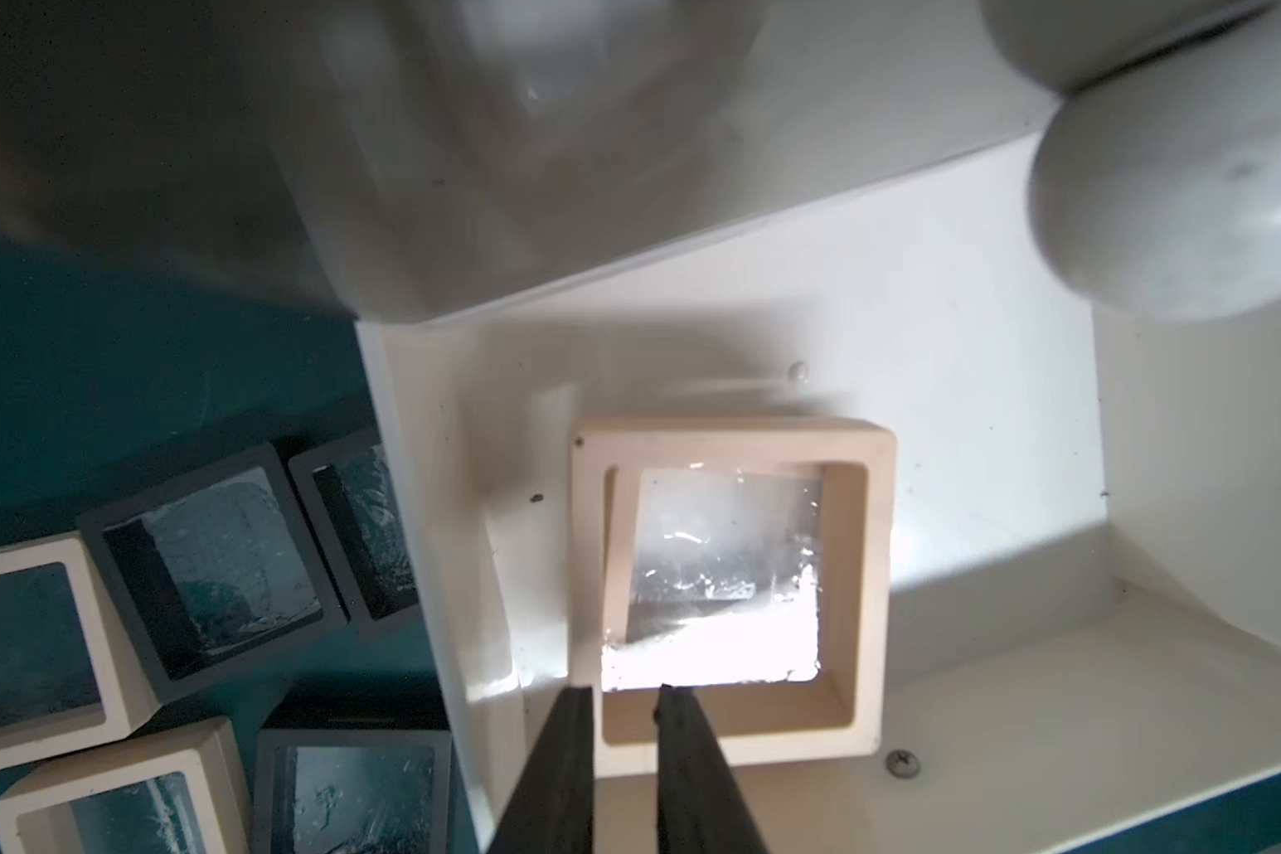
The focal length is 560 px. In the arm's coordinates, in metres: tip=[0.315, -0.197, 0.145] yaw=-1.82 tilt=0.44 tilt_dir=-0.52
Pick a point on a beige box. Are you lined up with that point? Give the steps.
Beige box: pixel (32, 812)
Where the gripper would land: (614, 642)
Offset right in the picture ≈ -0.199 m
Offset up in the picture ≈ -0.088 m
Picture right, in the arm's axes = (cos(yaw), sin(yaw)) = (cos(-1.82), sin(-1.82)) = (-0.247, -0.969)
Picture up, in the arm's axes = (-sin(yaw), cos(yaw)) = (0.969, -0.247)
Move = offset right * picture right + offset up * picture up = -0.199 * (-0.247, -0.969) + (-0.088) * (0.969, -0.247) = (-0.036, 0.215) m
Goal = tip + move = (0.315, -0.197) + (-0.036, 0.215) = (0.279, 0.018) m
Distance to move = sqrt((-0.036)^2 + 0.215^2) = 0.218 m
Lined up (within 0.02 m)? 0.218 >= 0.02, so no
